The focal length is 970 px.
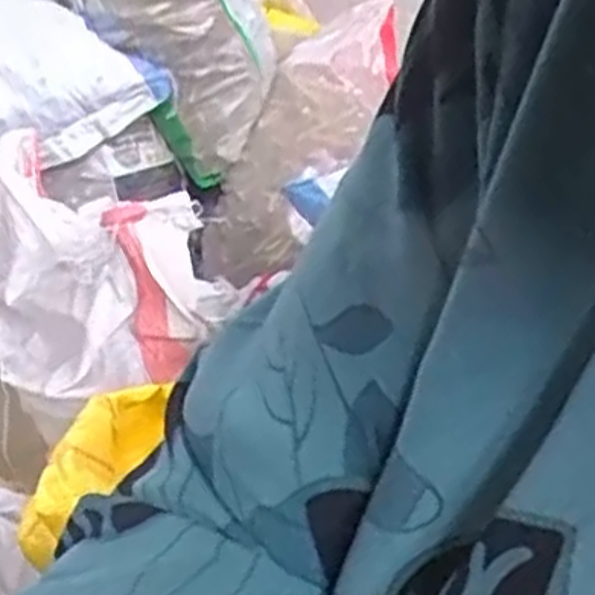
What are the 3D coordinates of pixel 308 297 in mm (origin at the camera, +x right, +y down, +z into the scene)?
(3, 0, 300)

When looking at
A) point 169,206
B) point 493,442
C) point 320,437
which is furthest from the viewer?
point 169,206

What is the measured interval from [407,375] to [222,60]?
154.5cm

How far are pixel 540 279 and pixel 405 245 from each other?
0.141 feet

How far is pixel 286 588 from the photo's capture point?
31.7 centimetres

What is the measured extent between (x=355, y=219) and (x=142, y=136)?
58.30 inches

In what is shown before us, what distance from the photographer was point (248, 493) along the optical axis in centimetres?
30.9

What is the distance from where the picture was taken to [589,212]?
0.230 meters

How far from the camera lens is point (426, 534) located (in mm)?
276

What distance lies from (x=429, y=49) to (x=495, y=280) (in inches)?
2.79

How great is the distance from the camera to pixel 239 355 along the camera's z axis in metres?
0.329

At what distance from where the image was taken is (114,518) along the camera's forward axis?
1.054ft

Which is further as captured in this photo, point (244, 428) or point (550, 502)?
point (244, 428)

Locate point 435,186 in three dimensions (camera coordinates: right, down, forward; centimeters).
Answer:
(3.7, -3.0, 26.3)

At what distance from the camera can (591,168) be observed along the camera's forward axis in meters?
0.228

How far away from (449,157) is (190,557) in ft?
0.492

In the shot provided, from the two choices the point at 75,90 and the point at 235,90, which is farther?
the point at 235,90

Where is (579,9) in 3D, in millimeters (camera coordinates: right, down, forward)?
(63, -65, 225)

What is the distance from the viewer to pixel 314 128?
1780 millimetres

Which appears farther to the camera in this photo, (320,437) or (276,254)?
(276,254)

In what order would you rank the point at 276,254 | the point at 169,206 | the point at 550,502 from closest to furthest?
1. the point at 550,502
2. the point at 169,206
3. the point at 276,254

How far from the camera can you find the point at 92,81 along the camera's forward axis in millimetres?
1601
